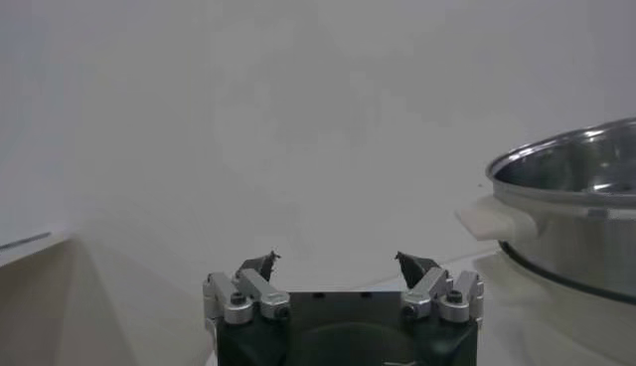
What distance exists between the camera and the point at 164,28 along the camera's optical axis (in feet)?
1.766

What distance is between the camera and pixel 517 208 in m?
0.281

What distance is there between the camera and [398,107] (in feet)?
1.910

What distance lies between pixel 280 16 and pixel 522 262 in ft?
1.628

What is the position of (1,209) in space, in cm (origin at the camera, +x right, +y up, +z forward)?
(-57.0, -4.5, 58.1)

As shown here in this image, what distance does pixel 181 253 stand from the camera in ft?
2.021

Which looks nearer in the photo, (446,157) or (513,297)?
(513,297)

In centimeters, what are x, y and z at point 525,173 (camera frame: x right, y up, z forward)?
(23.0, 1.2, 36.3)

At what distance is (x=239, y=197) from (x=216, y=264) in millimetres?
140

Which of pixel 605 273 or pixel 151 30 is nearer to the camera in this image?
pixel 605 273

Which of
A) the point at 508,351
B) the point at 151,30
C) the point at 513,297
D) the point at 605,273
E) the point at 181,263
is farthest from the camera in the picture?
the point at 181,263

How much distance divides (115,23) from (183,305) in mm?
518

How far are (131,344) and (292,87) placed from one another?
598mm

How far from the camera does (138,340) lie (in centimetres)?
65.0

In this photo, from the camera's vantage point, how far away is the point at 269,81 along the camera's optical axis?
563 millimetres

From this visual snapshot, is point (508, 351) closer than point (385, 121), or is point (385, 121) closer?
point (508, 351)

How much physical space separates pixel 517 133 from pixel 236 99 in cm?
51.5

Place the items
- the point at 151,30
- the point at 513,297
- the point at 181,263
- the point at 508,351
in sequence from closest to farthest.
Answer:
the point at 513,297
the point at 508,351
the point at 151,30
the point at 181,263

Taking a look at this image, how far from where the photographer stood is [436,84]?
57.7cm

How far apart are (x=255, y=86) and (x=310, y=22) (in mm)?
140

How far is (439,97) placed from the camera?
0.582m

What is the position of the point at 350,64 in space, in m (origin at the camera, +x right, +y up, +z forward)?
(0.053, 0.207, 0.564)

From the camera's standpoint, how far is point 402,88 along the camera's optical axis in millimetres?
576
